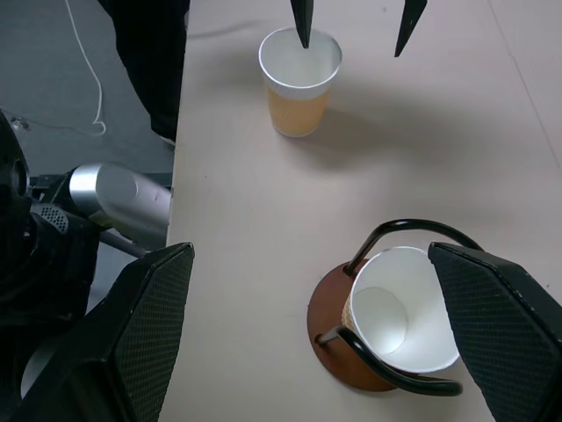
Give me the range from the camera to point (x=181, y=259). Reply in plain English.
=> The camera is separated from point (x=181, y=259) by 9.2 cm.
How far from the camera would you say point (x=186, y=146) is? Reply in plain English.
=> By my estimate, point (x=186, y=146) is 35.4 cm from the camera.
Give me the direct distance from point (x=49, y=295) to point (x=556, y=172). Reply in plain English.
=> Point (x=49, y=295) and point (x=556, y=172) are 53.1 cm apart.
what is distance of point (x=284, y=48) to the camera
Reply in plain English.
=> Looking through the camera, point (x=284, y=48) is about 30.6 cm away.
